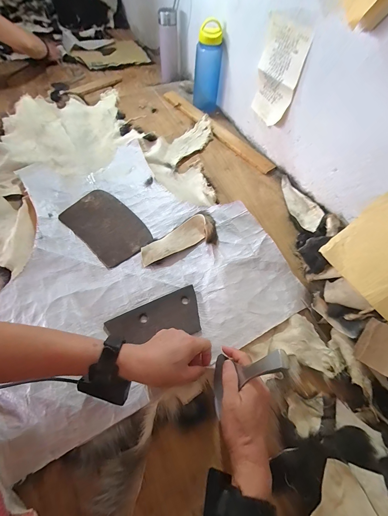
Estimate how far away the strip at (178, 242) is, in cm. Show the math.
Endpoints: (140, 252), (215, 225)
True span ≈ 17.1 cm
Span in pixels = √((215 - 140)² + (252 - 225)²) = 80 px
Focal length ≈ 240 px
Distance from the camera = focal length · true span / span in pixels = 240 · 17.1 / 80 = 51.3 cm
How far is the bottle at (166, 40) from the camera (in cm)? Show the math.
Endpoints: (166, 7), (169, 82)
True span ≈ 30.3 cm
Span in pixels = √((169 - 166)² + (82 - 7)²) = 75 px
Distance from the camera = focal length · true span / span in pixels = 240 · 30.3 / 75 = 97.0 cm
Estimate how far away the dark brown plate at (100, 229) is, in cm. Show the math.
Endpoints: (78, 200), (134, 255)
True span ≈ 18.2 cm
Span in pixels = √((134 - 78)² + (255 - 200)²) = 78 px
Distance from the camera = focal length · true span / span in pixels = 240 · 18.2 / 78 = 56.0 cm
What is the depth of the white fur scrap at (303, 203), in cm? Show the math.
Endpoints: (281, 179), (322, 217)
True span ≈ 14.3 cm
Span in pixels = √((322 - 281)² + (217 - 179)²) = 56 px
Distance from the camera = focal length · true span / span in pixels = 240 · 14.3 / 56 = 61.3 cm
